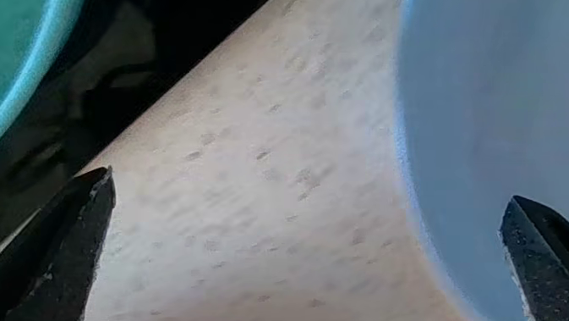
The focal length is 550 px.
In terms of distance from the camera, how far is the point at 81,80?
0.140 m

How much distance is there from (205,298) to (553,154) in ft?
0.388

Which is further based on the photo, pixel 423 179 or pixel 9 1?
pixel 423 179

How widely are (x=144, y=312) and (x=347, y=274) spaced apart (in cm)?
6.5

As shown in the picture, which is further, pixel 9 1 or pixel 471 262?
pixel 471 262

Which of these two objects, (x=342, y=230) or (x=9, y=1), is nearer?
(x=9, y=1)

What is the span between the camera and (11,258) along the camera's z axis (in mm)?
89

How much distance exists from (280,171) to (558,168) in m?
0.090

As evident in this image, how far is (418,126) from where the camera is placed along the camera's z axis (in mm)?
163

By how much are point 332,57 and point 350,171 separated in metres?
0.034

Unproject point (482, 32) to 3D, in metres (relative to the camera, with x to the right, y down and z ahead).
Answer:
(0.055, -0.035, 0.160)

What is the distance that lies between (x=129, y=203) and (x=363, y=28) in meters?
0.081

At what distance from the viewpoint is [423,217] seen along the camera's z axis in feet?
0.566

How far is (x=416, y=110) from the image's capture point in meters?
0.162

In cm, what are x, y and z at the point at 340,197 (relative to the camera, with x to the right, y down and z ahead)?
(1.7, 1.2, 16.8)

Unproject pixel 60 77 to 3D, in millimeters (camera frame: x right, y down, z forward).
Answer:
(-57, -21, 139)

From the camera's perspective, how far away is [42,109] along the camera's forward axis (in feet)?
0.457

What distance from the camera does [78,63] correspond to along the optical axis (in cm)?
13.9

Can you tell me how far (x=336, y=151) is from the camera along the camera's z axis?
0.541 feet

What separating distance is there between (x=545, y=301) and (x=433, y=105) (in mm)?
74

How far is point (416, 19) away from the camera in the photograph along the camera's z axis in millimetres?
154
